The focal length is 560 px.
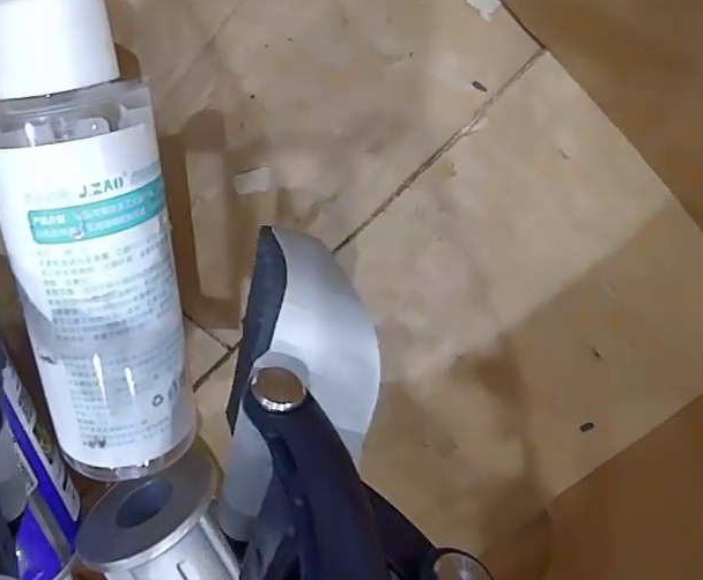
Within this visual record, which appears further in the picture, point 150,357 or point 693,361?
point 693,361

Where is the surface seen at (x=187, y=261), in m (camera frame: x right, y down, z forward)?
(-0.046, -0.006, 0.147)

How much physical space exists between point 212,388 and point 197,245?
4.6cm

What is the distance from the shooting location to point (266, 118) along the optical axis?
0.14m

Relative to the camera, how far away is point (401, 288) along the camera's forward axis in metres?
0.16

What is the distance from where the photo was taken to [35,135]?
9.3 cm

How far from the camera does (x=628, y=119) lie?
0.490ft

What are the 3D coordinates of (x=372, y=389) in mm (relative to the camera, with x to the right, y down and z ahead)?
(2, 17, 98)

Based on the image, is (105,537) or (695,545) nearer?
(105,537)

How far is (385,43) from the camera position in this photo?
135 millimetres

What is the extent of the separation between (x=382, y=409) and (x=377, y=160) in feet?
0.25

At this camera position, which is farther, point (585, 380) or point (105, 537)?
point (585, 380)

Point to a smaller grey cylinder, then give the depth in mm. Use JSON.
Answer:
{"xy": [154, 537], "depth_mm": 134}

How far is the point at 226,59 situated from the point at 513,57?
2.68 inches

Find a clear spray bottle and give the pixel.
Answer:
(80, 222)

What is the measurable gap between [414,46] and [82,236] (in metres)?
0.09

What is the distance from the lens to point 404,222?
0.15 meters

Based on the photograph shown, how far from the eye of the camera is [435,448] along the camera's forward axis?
189 mm

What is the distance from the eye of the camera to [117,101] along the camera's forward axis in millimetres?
101
